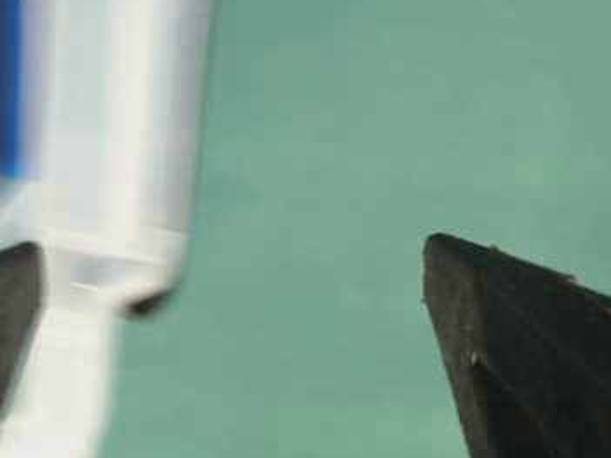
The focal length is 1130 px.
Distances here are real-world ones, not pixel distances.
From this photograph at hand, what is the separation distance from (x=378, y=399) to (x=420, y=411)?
0.015 meters

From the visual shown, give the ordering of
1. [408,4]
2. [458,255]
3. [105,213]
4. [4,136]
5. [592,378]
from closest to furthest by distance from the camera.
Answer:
[592,378]
[458,255]
[105,213]
[4,136]
[408,4]

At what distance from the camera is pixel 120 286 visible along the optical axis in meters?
0.211

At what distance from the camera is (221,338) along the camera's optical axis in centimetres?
39.9

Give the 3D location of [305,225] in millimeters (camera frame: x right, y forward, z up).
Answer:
(0, 384, 1)

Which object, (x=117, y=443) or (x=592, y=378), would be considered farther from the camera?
(x=117, y=443)

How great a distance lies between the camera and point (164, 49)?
7.87 inches

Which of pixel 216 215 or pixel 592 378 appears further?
pixel 216 215

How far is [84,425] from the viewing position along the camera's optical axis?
0.722 ft

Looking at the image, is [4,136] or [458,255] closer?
[458,255]

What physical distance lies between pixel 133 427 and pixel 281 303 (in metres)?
0.074

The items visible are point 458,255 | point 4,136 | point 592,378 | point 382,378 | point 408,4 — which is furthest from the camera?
point 382,378

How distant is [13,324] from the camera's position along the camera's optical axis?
0.143 metres

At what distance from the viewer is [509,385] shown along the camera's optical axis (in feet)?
0.402

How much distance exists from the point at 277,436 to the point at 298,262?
68 millimetres

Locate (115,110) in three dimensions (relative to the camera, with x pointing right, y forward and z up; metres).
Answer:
(-0.034, 0.200, 0.021)

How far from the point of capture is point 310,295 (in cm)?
39.3

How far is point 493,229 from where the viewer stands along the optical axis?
38.3 centimetres

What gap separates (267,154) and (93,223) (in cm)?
17.3

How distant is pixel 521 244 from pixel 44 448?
8.19 inches

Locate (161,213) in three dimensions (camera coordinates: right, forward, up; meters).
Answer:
(-0.027, 0.212, 0.003)

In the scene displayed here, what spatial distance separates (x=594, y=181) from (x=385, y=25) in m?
0.086

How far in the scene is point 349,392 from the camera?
40.5 cm
